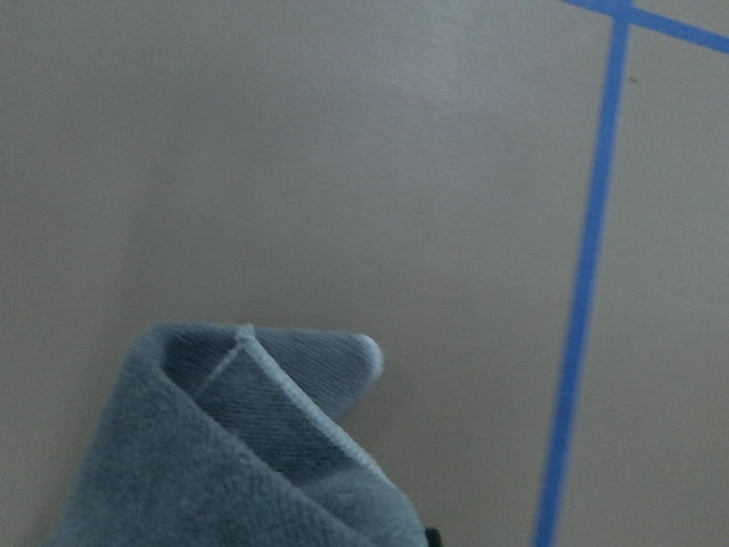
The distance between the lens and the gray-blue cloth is 0.16 m.
